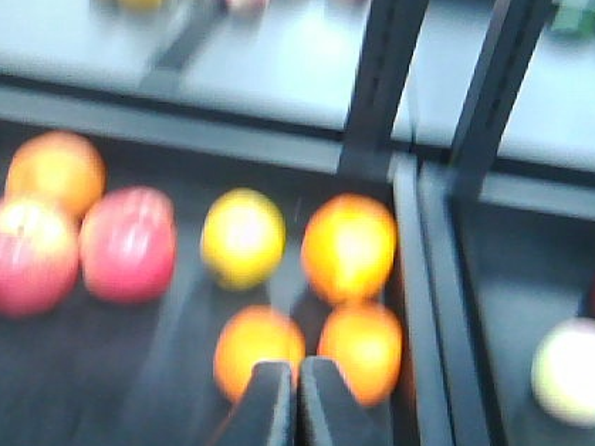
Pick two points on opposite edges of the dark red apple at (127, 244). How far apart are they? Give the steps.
True span ≈ 8.4 cm
Edges: (80, 244), (175, 244)
Apparent span = 175 - 80 = 95 px
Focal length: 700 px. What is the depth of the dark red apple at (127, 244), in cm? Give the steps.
Distance from the camera = focal length * true span / apparent span = 700 * 8.4 / 95 = 61.9 cm
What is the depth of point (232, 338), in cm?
57.8
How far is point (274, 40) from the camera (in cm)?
122.4
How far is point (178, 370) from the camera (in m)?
0.620
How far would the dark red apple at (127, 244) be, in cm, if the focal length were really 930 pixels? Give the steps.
Distance from the camera = focal length * true span / apparent span = 930 * 8.4 / 95 = 82.2 cm
